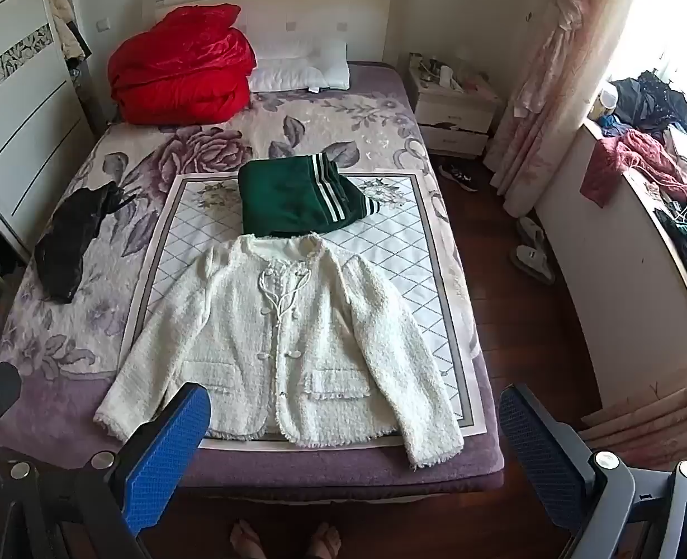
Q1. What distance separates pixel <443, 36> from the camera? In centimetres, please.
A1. 148.7 cm or so.

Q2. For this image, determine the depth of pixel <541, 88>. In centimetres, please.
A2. 111.2 cm.

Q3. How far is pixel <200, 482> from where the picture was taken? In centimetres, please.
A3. About 56.9 cm.

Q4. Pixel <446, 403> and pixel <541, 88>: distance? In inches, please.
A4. 51.8 in or so.

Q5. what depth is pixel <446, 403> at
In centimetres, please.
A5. That's 66.3 cm.

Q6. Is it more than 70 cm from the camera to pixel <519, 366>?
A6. yes

